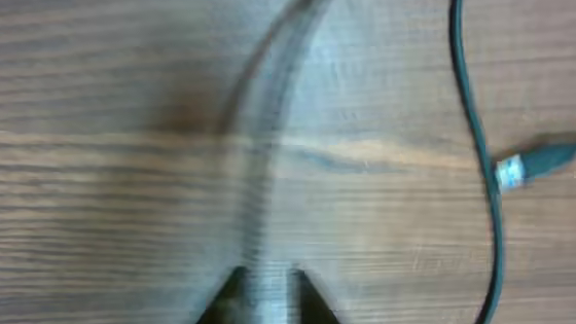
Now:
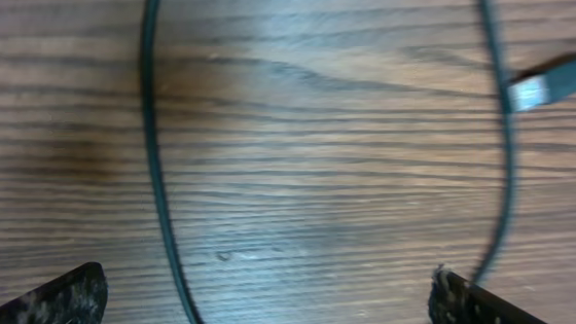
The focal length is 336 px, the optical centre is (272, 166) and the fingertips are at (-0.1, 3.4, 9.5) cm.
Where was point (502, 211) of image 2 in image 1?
[493, 266]
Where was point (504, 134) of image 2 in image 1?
[489, 202]
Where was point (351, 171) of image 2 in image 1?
[362, 234]
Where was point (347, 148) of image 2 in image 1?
[358, 216]
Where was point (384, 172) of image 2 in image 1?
[389, 235]
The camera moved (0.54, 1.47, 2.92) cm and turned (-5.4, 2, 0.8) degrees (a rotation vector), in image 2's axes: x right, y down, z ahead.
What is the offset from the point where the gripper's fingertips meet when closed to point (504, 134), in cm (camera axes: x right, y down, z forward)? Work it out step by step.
In image 1: (489, 202)
Lens distortion: small
Without the rotation = (489, 202) rotated by (5.4, -2, -0.8) degrees = (472, 167)
Parallax in y = 167 - 134 = 33 px
Pixels from centre = 167 - 166 = 1 px
Depth = (focal length * move down - pixels from centre * move ahead) / parallax = (336 * 1.47 - 1 * 2.92) / 33 = (493.92 - 2.92) / 33 = 491 / 33 = 14.9 cm
Right of the camera = (x - centre x) * depth / focal length = (504 - 272) * 14.9 / 336 = 10.3 cm
Down from the camera = (y - centre y) * depth / focal length = (134 - 166) * 14.9 / 336 = -1.4 cm
Offset = (right, down, depth) - fingertips = (10.3, -1.4, 14.9) - (-0.1, 3.4, 9.5) = (10.4, -4.8, 5.4) cm
Between the fingers? no
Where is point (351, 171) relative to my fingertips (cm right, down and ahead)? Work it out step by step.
In image 1: (362, 234)
Lens distortion: small
Without the rotation = (362, 234) rotated by (5.4, -2, -0.8) degrees = (349, 200)
Parallax in y = 200 - 171 = 29 px
Pixels from centre = 200 - 166 = 34 px
Depth = (focal length * move down - pixels from centre * move ahead) / parallax = (336 * 1.47 - 34 * 2.92) / 29 = (493.92 - 99.28) / 29 = 394.64 / 29 = 13.6 cm
Right of the camera = (x - centre x) * depth / focal length = (351 - 272) * 13.6 / 336 = 3.2 cm
Down from the camera = (y - centre y) * depth / focal length = (171 - 166) * 13.6 / 336 = 0.2 cm
Offset = (right, down, depth) - fingertips = (3.2, 0.2, 13.6) - (-0.1, 3.4, 9.5) = (3.3, -3.2, 4.1) cm
Between the fingers? no
